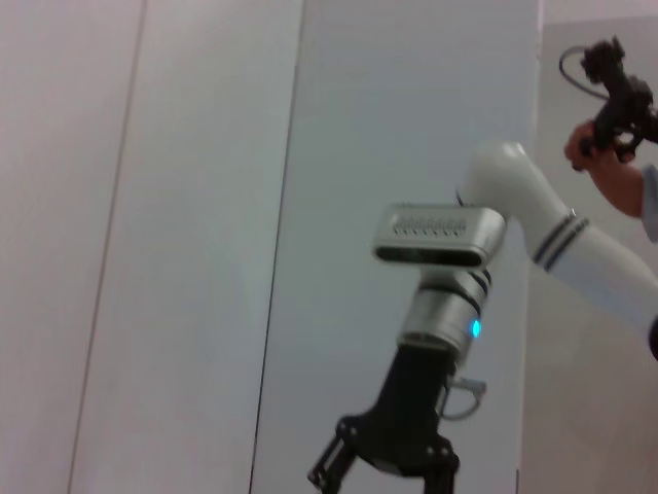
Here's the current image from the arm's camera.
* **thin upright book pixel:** Not found.
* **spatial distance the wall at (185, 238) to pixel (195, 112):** 15.7 cm.
